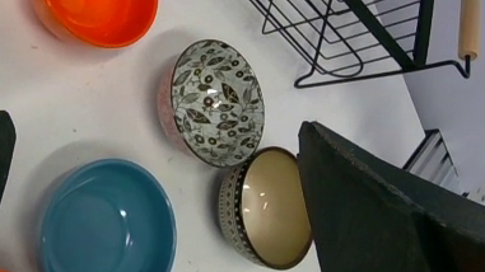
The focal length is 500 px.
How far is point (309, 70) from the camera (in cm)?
63.7
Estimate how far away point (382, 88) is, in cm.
76.7
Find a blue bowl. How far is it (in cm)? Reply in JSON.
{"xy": [106, 252], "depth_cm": 39.5}
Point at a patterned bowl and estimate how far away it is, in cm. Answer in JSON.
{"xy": [261, 204], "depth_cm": 51.3}
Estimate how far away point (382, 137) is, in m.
0.735
